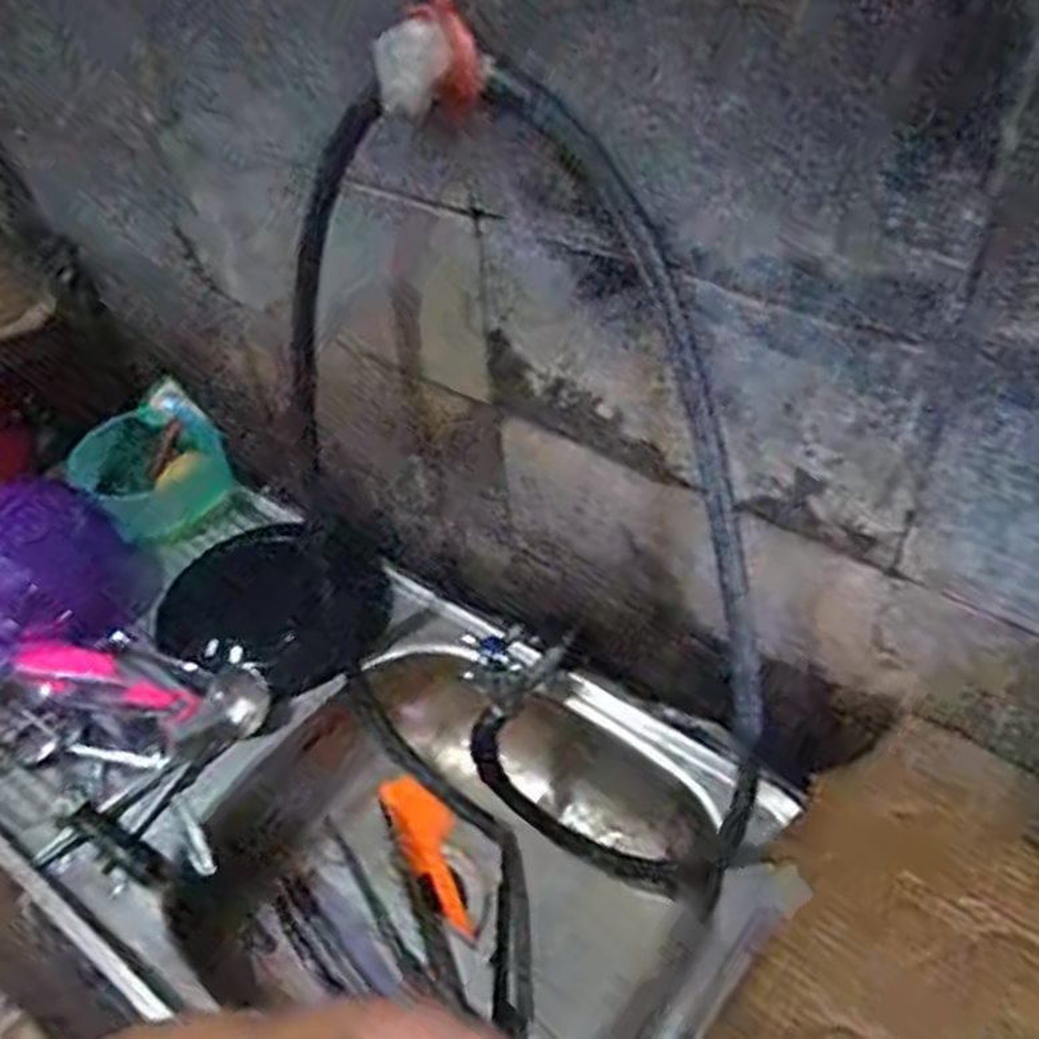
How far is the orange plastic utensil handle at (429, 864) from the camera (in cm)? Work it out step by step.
Endpoints: (405, 774), (471, 941)
Physical span: about 15.6 cm
Apparent span = sqrt((471 - 405)^2 + (941 - 774)^2) = 180 px
Focal length: about 930 px
Distance = focal length * physical span / apparent span = 930 * 15.6 / 180 = 80.6 cm
